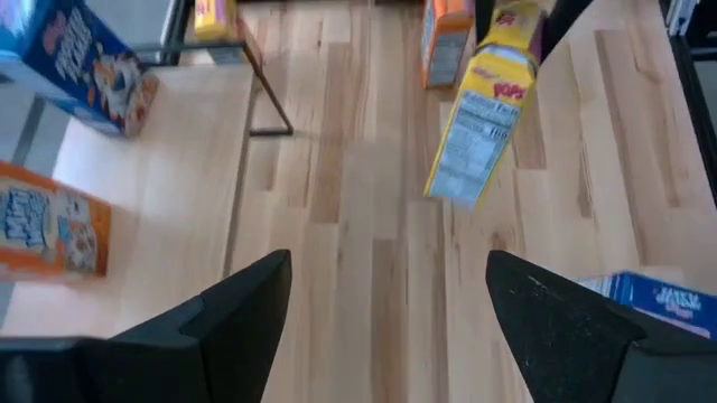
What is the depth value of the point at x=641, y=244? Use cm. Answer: 42.2
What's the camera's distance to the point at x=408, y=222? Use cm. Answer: 45.9
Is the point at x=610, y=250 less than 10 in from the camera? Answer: Nope
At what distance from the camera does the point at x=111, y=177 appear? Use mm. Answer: 351
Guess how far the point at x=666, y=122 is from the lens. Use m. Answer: 0.465
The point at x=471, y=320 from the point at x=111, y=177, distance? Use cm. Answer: 40.8
